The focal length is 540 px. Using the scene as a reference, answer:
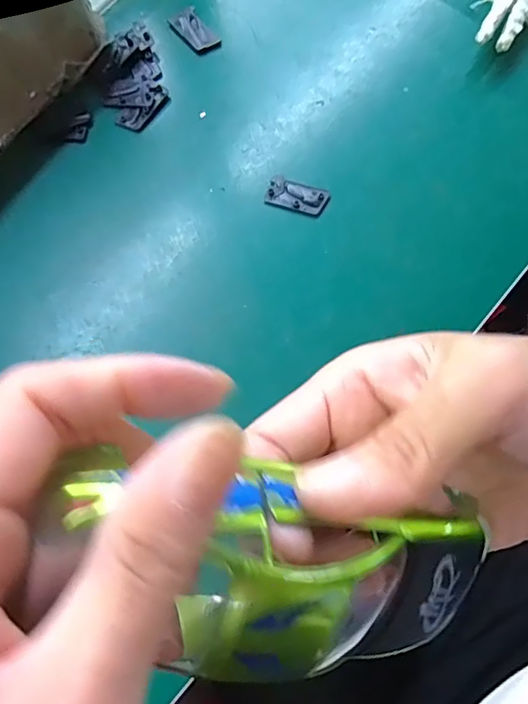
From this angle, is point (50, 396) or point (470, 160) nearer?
point (50, 396)

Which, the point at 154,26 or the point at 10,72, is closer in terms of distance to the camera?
the point at 10,72

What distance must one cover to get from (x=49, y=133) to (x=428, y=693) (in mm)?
448

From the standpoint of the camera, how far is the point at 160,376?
12.4 centimetres

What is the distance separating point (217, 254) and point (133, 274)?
4.8 centimetres

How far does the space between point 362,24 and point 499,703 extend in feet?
1.471

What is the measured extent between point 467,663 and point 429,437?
331mm

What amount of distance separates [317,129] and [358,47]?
65mm

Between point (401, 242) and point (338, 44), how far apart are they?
5.40 inches

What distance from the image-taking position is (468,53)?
12.94 inches

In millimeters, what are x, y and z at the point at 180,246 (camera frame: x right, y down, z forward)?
(-47, -59, 301)

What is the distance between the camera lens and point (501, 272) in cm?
29.3

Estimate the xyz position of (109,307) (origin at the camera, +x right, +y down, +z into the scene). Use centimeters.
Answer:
(-8.4, -2.4, 29.2)

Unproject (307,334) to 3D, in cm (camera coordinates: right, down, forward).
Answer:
(2.3, -0.9, 28.5)

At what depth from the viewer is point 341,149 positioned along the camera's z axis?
314 millimetres

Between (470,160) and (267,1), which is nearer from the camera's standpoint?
(470,160)

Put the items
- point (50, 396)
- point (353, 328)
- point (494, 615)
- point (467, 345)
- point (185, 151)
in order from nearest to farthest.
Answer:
1. point (50, 396)
2. point (467, 345)
3. point (353, 328)
4. point (185, 151)
5. point (494, 615)

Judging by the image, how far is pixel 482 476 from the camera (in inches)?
6.69

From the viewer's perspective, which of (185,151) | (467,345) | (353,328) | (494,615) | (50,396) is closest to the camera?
(50,396)

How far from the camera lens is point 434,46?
33.2 cm

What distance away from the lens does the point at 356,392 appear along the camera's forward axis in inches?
6.26

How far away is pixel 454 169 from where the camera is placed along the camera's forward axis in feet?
1.026

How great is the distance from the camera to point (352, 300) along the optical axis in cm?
28.9
